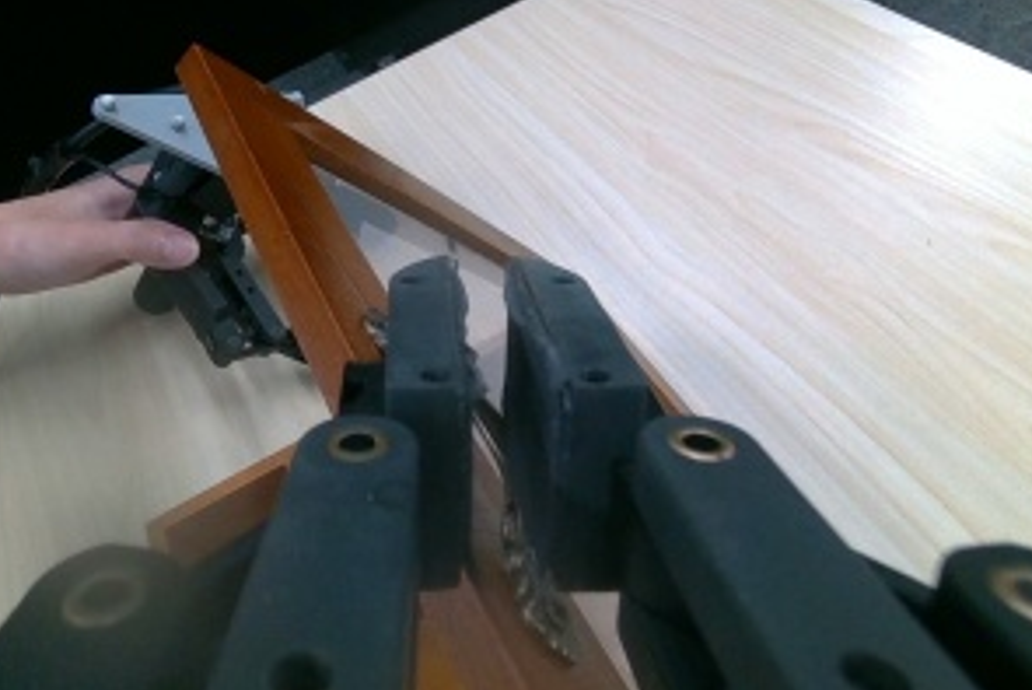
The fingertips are 22.6 cm off the work surface.
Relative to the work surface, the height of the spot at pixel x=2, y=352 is 0.0 cm.
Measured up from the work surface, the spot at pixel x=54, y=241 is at 10.3 cm.
